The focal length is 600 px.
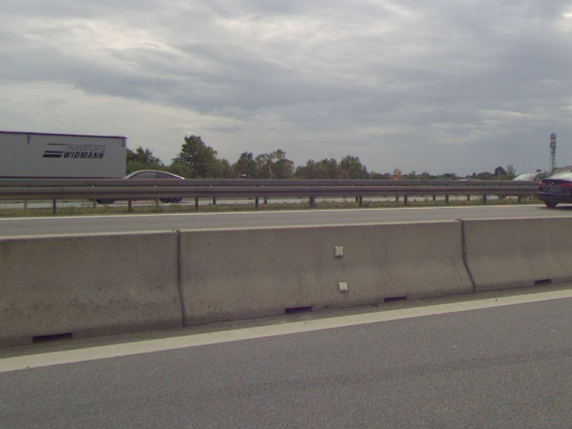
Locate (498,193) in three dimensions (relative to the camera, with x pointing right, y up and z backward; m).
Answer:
(7.55, 0.70, -21.03)

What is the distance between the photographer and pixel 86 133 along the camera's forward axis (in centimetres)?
3461

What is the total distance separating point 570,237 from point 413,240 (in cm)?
269

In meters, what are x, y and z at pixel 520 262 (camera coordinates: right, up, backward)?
(3.02, -0.59, -7.66)

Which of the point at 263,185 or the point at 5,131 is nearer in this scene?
the point at 263,185

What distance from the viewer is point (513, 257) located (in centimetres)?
765

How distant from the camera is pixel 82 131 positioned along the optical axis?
34.4 meters

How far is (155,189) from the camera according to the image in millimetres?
17917

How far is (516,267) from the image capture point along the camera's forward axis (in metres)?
7.54

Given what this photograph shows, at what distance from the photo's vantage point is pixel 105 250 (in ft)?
18.1

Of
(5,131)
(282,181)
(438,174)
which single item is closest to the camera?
(282,181)

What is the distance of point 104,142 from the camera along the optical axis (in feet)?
115

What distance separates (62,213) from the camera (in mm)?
15787

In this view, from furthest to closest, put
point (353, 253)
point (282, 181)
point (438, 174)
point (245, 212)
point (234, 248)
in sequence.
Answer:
point (438, 174)
point (282, 181)
point (245, 212)
point (353, 253)
point (234, 248)

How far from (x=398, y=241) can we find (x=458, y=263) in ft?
2.95

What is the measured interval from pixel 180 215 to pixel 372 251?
372 inches

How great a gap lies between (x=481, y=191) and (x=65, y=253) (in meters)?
21.1

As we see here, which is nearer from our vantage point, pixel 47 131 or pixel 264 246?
pixel 264 246

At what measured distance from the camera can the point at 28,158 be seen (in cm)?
3317

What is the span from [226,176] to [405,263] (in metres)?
12.7

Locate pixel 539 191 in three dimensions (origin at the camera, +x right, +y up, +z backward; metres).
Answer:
(8.75, 0.74, -20.32)

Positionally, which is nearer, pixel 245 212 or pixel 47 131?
pixel 245 212

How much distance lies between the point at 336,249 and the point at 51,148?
30.5 metres
